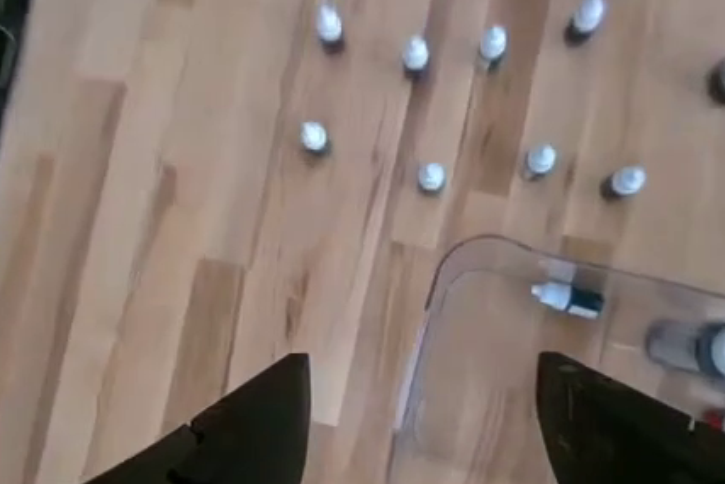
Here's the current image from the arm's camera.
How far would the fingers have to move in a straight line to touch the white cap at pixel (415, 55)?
32.7 cm away.
